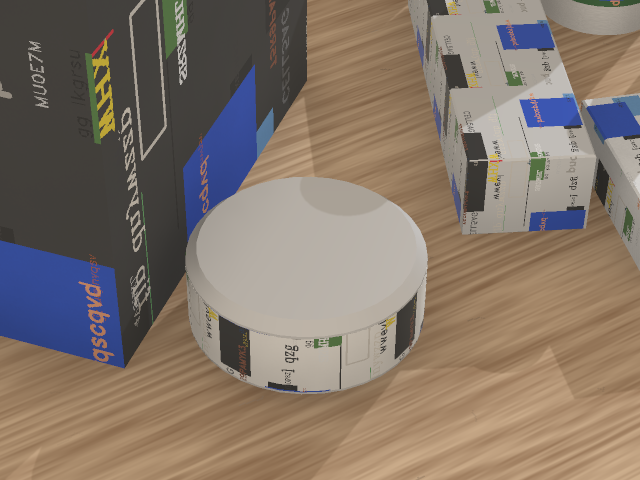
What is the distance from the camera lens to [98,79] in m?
0.477

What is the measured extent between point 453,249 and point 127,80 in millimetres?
163

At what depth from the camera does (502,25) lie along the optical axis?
658 mm

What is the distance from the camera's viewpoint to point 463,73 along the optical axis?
2.070 ft

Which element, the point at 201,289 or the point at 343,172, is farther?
the point at 343,172

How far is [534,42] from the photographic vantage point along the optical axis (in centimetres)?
64.8

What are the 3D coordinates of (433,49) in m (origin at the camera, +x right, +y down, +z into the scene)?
(0.047, -0.080, 0.661)

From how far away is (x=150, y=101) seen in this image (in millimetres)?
521

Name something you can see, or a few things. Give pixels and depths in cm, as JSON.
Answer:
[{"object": "can", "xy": [306, 285], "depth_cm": 53.6}]

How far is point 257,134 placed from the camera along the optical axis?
0.638 metres

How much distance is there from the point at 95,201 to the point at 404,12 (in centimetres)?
26.9

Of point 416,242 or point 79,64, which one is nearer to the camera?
point 79,64

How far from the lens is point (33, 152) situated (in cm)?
50.2

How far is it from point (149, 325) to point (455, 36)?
18.4 cm

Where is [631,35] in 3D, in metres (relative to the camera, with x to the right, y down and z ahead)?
(0.142, -0.093, 0.719)

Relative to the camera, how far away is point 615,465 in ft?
1.710

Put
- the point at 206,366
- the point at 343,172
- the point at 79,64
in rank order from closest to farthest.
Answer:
the point at 79,64 < the point at 206,366 < the point at 343,172

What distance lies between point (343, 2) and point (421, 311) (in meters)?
0.230
